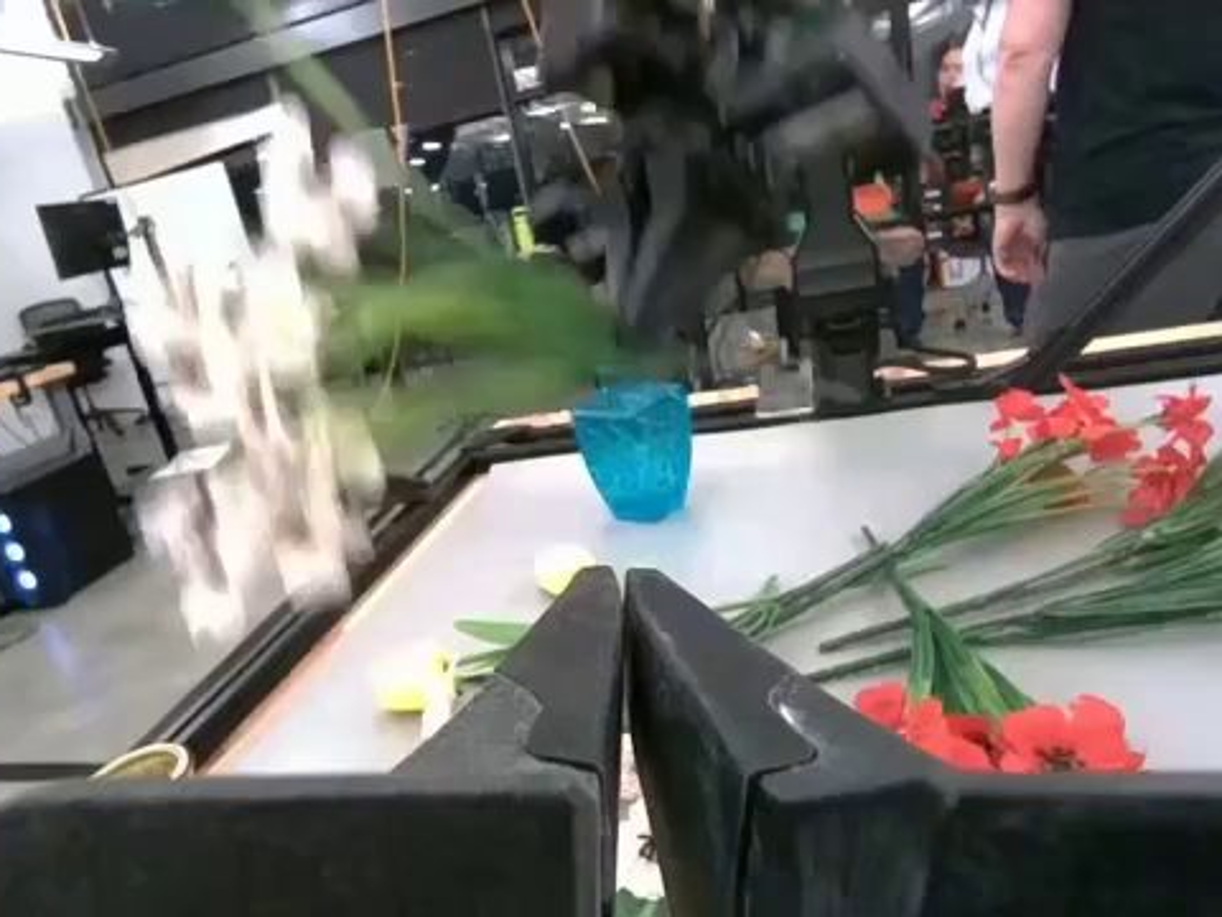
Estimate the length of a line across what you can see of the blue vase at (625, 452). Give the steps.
Physical size ≈ 8.2 cm
Endpoints: (581, 452), (691, 452)
Apparent size = 691 - 581 = 110 px
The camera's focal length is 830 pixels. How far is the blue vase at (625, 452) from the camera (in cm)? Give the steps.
Depth = focal length × physical size / apparent size = 830 × 8.2 / 110 = 61.9 cm
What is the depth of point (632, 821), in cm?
32.9
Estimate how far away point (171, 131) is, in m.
5.086
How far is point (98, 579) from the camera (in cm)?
334.9
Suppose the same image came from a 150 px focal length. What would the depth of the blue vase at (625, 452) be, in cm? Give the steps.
Depth = focal length × physical size / apparent size = 150 × 8.2 / 110 = 11.2 cm
